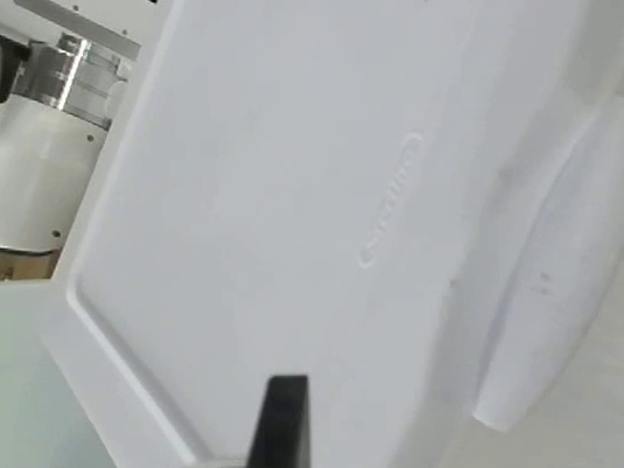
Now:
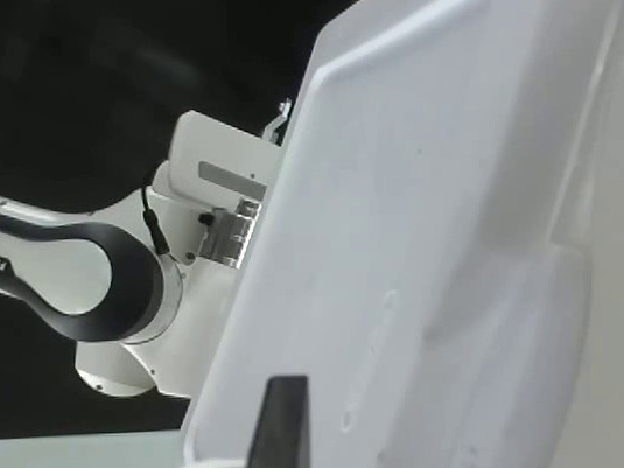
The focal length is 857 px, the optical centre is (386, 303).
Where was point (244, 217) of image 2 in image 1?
[66, 53]
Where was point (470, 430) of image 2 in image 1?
[538, 258]
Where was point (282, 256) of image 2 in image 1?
[193, 97]
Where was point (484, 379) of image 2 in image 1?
[550, 215]
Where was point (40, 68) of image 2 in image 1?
out of view
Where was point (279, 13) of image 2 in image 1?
out of view
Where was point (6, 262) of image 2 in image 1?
out of view
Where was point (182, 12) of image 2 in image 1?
out of view
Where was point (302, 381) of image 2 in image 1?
on the gripper
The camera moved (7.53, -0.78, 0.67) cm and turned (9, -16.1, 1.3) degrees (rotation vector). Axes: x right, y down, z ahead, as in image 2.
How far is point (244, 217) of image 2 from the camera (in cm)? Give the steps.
Same point in image 1: (66, 53)
Lens distortion: small
With the camera's turn undone = (66, 53) rotated by (-9, 16.1, -1.3) degrees = (323, 209)
Disparity in x = 323 − 244 = 79 px
Pixels from centre = 323 − 386 = -63 px
Depth = (focal length × move right − pixels from centre × move ahead) / disparity = (857 × 7.53 − (-63) × 0.67) / 79 = (6453.21 − (-42.21)) / 79 = 6495.42 / 79 = 82.2 cm
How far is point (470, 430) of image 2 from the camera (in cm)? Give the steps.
Same point in image 1: (538, 258)
Lens distortion: small
With the camera's turn undone = (538, 258) rotated by (-9, 16.1, -1.3) degrees = (809, 389)
Disparity in x = 809 − 470 = 339 px
Pixels from centre = 809 − 386 = 423 px
Depth = (focal length × move right − pixels from centre × move ahead) / disparity = (857 × 7.53 − 423 × 0.67) / 339 = (6453.21 − 283.41) / 339 = 6169.8 / 339 = 18.2 cm
